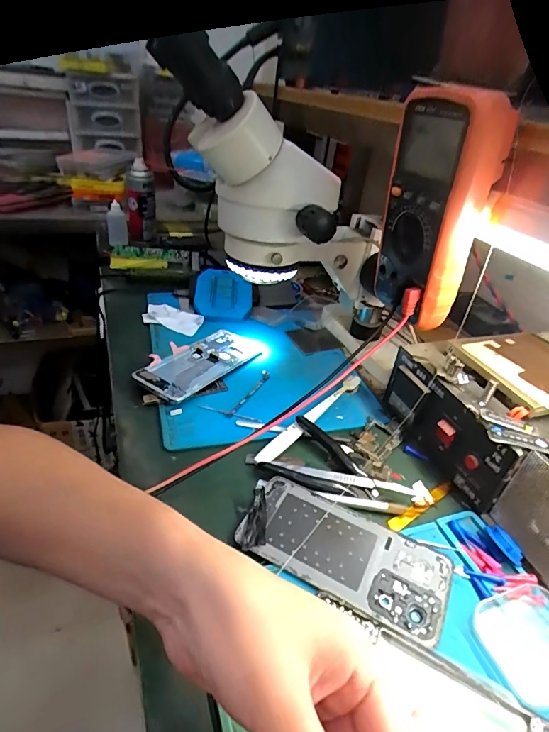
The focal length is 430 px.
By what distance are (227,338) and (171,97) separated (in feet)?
2.512

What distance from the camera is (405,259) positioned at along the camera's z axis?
0.378 meters

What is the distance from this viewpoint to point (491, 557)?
1.110 feet

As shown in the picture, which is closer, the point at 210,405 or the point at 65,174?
the point at 210,405

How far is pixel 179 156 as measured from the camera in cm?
83.0

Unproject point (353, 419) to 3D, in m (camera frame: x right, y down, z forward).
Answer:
(0.089, 0.060, 0.479)

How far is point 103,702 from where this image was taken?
0.816 m

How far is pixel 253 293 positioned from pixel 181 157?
0.380 meters

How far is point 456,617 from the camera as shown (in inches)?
11.70

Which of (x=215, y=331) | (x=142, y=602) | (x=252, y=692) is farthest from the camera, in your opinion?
(x=215, y=331)

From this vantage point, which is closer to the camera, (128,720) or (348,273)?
(348,273)

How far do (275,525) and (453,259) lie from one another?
0.259 metres

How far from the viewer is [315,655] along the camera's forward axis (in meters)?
0.180

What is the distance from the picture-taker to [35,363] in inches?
53.60

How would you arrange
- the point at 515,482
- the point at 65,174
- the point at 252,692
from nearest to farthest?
the point at 252,692, the point at 515,482, the point at 65,174

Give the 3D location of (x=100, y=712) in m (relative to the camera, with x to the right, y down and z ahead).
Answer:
(-0.332, 0.661, 0.810)

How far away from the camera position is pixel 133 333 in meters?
0.597

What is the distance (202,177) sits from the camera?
3.116ft

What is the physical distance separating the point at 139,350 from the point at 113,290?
0.161 meters

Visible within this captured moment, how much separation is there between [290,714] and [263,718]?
0.034ft

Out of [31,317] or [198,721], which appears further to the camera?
[31,317]

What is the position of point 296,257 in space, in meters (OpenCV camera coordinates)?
(0.023, -0.117, 0.458)

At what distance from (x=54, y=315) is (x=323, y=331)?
75.3cm
